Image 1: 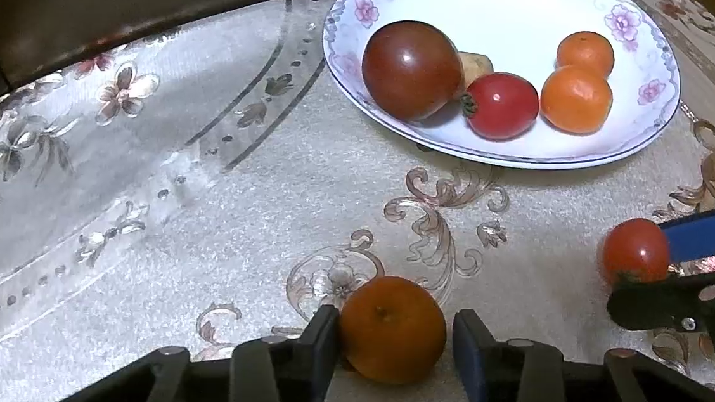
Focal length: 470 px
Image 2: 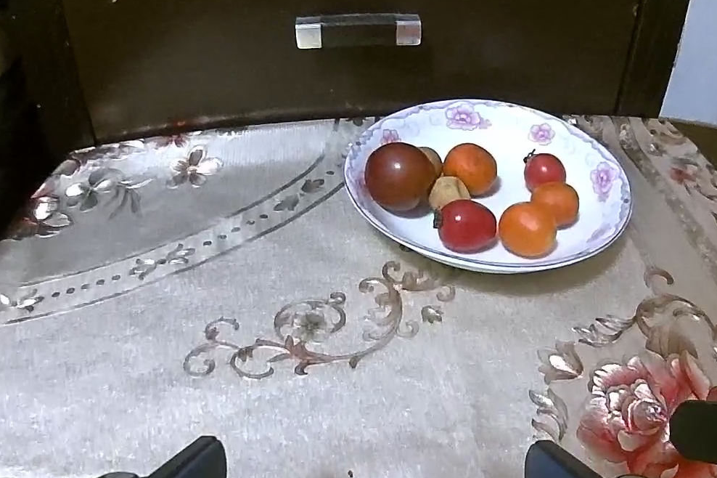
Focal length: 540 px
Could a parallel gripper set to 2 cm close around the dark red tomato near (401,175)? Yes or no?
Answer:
No.
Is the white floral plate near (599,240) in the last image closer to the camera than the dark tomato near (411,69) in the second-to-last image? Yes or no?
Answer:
No.
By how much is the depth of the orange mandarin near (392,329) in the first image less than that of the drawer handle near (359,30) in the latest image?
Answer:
20.3 cm.
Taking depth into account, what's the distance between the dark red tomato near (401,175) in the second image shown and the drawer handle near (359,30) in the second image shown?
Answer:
13.1 cm.
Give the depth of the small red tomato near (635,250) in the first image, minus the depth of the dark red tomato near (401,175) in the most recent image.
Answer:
-13.9 cm.
